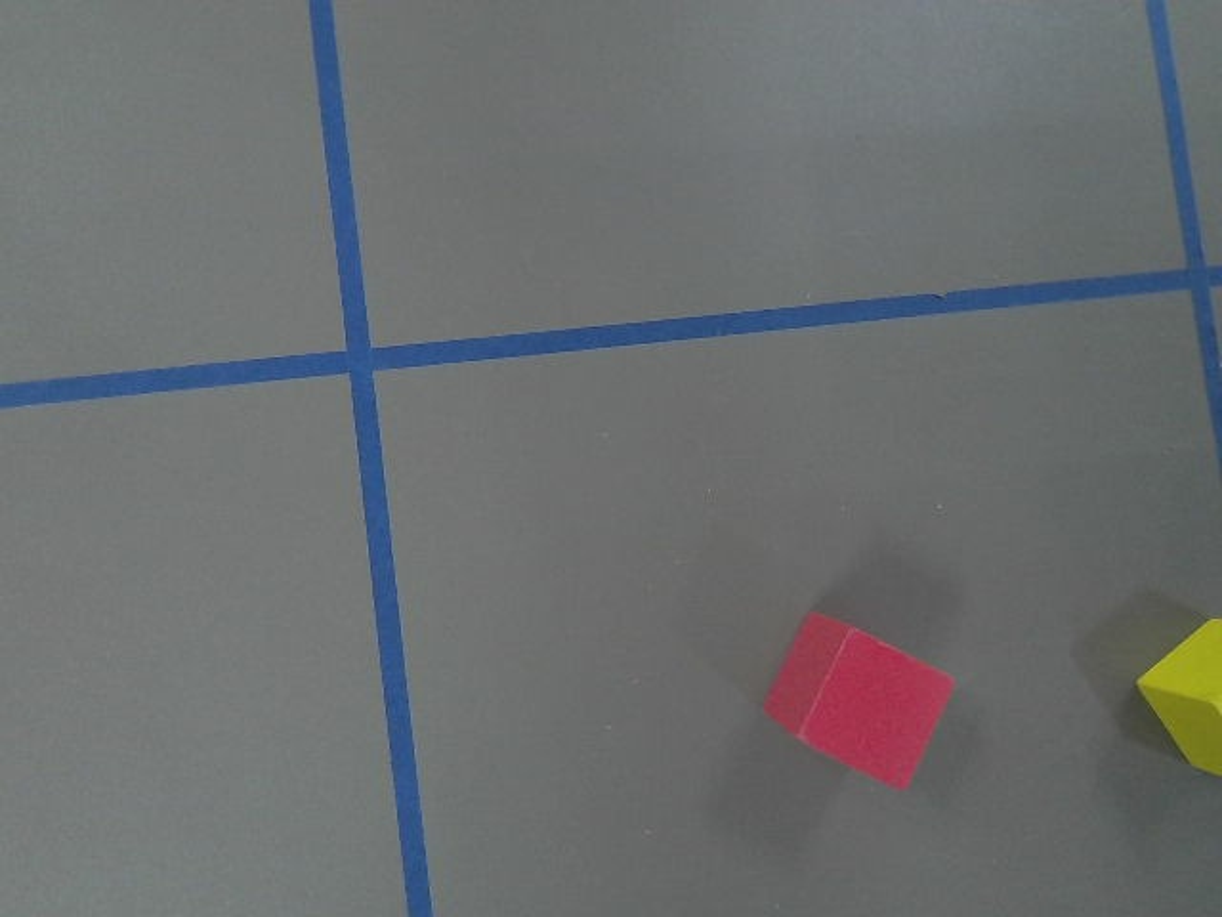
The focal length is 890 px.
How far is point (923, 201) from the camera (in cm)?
41.8
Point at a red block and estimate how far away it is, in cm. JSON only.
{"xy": [863, 702], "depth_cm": 35.1}
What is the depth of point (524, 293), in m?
0.395
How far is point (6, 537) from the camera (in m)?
0.367
